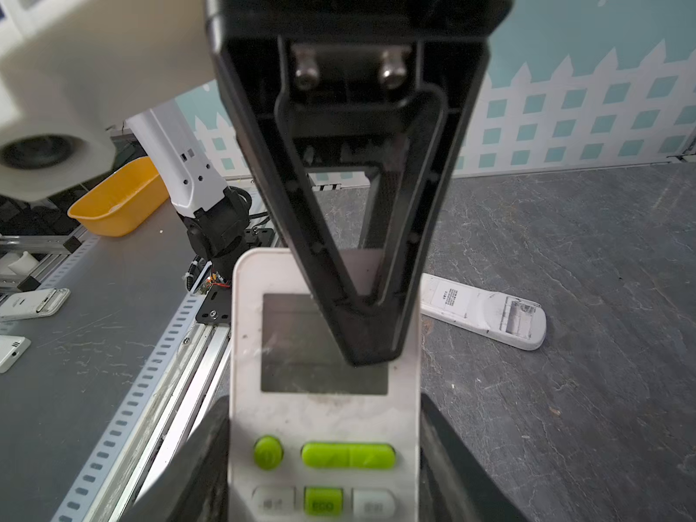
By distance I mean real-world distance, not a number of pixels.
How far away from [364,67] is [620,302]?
0.444 meters

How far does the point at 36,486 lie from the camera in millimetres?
316

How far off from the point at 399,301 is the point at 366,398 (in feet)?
0.092

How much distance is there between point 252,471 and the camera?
8.3 centimetres

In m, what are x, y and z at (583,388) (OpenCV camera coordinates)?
(0.232, 0.118, 0.316)

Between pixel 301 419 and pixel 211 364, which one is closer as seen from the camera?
pixel 301 419

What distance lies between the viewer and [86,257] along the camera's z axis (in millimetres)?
599

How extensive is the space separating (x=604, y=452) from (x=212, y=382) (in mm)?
410

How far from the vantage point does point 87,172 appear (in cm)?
8.6

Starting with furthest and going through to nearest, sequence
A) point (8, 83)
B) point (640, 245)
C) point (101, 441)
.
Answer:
point (640, 245)
point (101, 441)
point (8, 83)

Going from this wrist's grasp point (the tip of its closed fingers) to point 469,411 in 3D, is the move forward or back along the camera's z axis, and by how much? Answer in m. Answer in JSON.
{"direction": "forward", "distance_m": 0.219}

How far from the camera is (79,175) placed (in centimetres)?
8.5

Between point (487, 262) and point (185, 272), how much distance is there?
505 mm

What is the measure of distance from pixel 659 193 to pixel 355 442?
613mm

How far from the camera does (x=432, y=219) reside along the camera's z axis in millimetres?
78

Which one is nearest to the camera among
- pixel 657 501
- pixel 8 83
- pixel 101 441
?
pixel 8 83

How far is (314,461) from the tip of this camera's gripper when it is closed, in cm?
1.4

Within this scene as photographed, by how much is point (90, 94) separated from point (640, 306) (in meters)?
0.502

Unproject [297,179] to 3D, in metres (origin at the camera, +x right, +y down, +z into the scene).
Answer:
(-0.012, -0.018, 0.067)

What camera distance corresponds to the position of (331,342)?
0.277 feet

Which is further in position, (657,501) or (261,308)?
(657,501)

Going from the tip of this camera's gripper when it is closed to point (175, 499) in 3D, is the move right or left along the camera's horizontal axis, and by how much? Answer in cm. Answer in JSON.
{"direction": "left", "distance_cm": 2.7}

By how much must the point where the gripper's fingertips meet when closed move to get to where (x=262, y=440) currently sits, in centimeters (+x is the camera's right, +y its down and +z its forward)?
(-1.5, 0.0, -1.4)

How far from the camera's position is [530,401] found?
1.032 ft

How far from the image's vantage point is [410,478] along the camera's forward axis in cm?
8.7

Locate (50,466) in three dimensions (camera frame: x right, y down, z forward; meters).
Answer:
(-0.356, 0.230, 0.329)

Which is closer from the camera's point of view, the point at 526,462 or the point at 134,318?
the point at 526,462
